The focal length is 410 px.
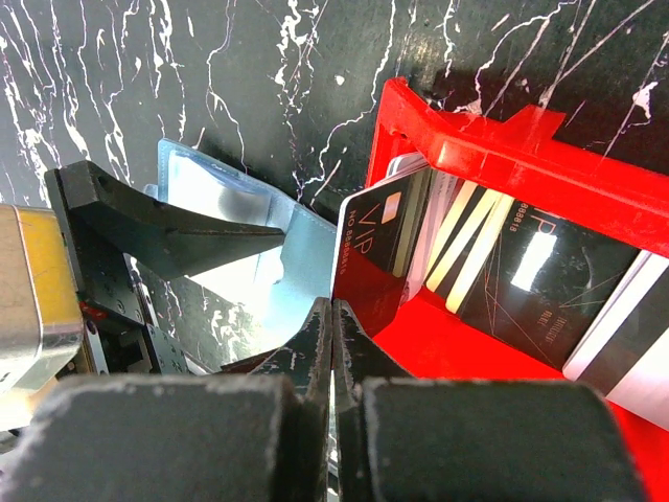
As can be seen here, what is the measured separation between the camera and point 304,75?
0.676 ft

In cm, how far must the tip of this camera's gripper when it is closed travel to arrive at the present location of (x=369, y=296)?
2.1

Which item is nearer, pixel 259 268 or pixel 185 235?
pixel 185 235

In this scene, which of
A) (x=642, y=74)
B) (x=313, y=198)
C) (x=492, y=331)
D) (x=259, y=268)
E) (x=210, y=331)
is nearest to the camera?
(x=642, y=74)

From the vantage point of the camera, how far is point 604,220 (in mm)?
93

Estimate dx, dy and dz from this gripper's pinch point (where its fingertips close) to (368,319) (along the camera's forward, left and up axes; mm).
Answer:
(26, -14, -8)

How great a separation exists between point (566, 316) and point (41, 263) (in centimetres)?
19.0

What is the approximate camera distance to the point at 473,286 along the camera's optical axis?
0.647ft

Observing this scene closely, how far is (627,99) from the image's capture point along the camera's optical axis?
0.469 feet

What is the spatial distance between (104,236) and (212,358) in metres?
0.224

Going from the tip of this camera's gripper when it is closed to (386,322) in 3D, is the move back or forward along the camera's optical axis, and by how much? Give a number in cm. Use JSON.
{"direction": "forward", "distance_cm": 4.1}

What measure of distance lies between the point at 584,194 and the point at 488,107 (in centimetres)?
8.8

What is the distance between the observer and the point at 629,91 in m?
0.142

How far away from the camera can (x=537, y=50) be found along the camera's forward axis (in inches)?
5.93

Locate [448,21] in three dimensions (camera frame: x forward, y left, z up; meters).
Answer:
(0.162, -0.044, 0.093)

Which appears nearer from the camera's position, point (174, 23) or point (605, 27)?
point (605, 27)

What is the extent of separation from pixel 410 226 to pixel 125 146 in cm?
25.2

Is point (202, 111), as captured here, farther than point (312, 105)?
Yes

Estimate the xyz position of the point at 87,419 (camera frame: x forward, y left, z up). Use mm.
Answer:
(32, 20, -13)

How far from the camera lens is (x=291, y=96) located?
216mm

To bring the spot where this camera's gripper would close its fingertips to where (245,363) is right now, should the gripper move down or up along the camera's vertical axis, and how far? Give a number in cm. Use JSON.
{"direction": "down", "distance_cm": 2.9}

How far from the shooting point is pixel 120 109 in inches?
11.68

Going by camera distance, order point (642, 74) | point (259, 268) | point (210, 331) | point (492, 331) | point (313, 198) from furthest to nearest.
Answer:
point (210, 331) → point (259, 268) → point (313, 198) → point (492, 331) → point (642, 74)

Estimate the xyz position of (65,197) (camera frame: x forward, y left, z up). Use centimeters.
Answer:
(15.7, 10.6, 2.3)

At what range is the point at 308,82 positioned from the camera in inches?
8.12

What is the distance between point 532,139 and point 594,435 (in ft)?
0.417

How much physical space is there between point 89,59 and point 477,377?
330 millimetres
